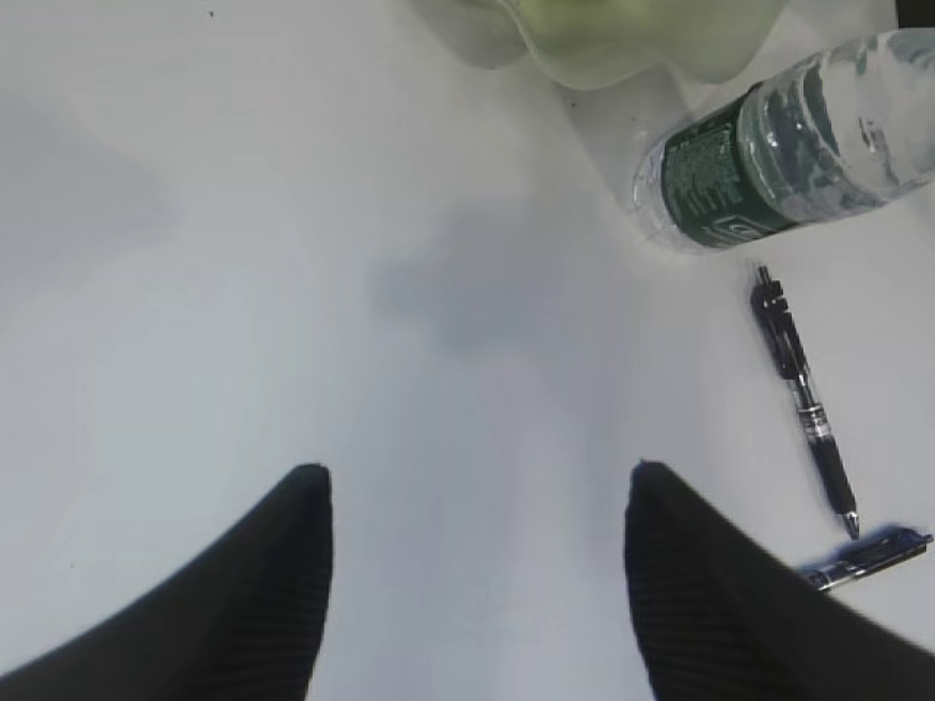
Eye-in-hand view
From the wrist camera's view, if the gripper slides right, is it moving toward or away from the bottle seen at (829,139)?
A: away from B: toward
B: toward

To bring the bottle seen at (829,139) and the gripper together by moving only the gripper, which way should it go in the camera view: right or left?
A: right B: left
A: right

